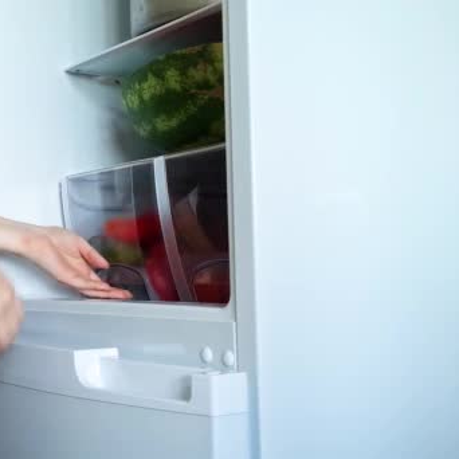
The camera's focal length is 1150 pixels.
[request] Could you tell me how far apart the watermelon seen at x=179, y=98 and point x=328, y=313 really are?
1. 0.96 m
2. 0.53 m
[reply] 2
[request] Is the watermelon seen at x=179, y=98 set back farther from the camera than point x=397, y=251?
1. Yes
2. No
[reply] 1
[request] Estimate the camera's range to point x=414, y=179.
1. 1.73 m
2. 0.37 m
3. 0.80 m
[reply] 1
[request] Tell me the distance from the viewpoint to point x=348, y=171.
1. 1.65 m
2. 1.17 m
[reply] 1
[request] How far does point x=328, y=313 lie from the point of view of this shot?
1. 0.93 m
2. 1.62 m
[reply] 2
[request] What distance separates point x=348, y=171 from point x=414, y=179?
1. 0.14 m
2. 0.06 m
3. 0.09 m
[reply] 1
